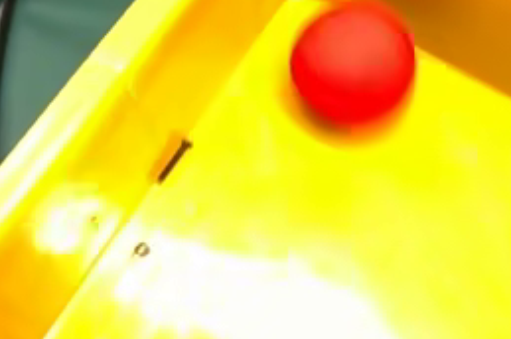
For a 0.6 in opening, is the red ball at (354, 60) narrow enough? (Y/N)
N
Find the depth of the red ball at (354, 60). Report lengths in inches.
Roughly 7.9 in
